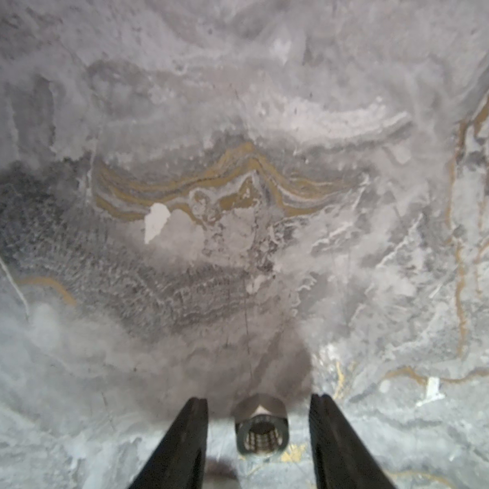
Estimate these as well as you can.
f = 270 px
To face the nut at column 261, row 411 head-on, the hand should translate 0.1 cm right and 0.3 cm down.
